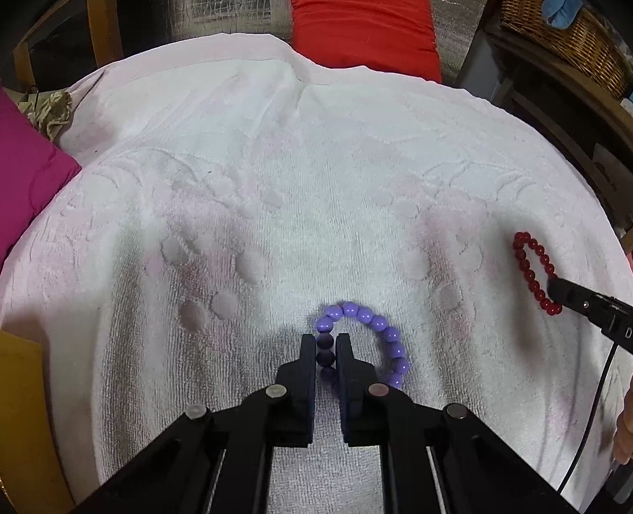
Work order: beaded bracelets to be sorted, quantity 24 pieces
Along the viewing direction, how far away is the spot at pixel (308,465)? In centimeters, please.
roughly 9.0 centimeters

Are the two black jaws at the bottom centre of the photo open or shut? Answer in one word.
Open

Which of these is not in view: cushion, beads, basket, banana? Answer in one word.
Banana

Hey, which is nearer the camera, the spot at pixel (500,152) or the spot at pixel (352,452)?
the spot at pixel (352,452)

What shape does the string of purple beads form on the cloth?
It forms a rounded loop.

What's the camera depth reading for the spot at pixel (314,492)? In centimeters, please.
roughly 8.2 centimeters

Okay, the pale pink embossed towel at (321,177) versus the spot at pixel (409,326): which one's closer to the camera?
the spot at pixel (409,326)

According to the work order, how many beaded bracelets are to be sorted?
24 pieces

